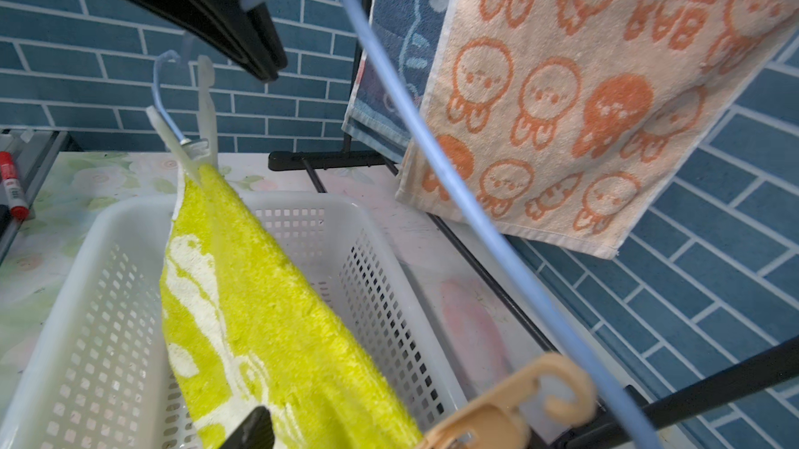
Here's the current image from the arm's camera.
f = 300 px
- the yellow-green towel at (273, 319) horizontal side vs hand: left
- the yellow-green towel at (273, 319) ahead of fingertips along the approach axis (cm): 6
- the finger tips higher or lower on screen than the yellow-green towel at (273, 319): lower
